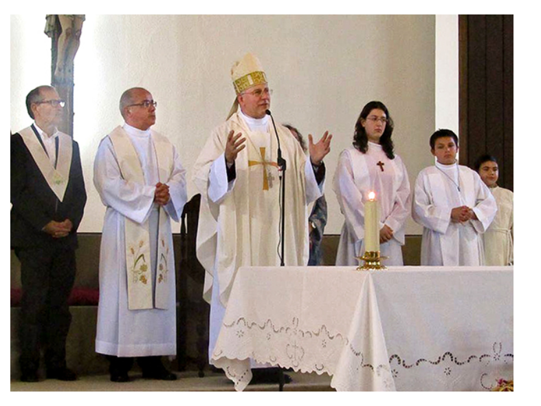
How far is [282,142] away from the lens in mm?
5837

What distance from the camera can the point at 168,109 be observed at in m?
8.69

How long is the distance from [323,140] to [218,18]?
399cm

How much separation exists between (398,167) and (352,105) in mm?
2801

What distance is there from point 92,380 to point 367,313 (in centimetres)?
325

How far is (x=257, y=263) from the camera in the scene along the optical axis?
5652 millimetres

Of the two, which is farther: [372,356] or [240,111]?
[240,111]

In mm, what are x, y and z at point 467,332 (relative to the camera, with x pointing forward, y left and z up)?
(3116, -679, -445)

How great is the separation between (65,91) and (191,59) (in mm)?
1347

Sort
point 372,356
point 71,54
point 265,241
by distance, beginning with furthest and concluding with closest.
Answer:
point 71,54 > point 265,241 > point 372,356

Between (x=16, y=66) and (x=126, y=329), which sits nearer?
(x=126, y=329)

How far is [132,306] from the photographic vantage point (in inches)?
228

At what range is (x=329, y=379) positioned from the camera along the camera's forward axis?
5.68 metres

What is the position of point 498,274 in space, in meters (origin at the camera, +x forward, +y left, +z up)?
(3.17, -0.80, -0.25)

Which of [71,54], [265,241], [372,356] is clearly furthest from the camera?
[71,54]

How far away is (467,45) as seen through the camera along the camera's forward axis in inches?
332

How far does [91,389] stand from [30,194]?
1371mm

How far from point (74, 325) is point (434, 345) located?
377 centimetres

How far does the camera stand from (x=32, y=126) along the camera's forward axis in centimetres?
610

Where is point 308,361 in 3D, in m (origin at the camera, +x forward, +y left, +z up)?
(3.39, -0.14, -0.60)

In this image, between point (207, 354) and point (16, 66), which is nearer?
point (207, 354)

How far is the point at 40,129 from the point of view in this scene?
20.0 ft

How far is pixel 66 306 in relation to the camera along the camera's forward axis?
5913 millimetres
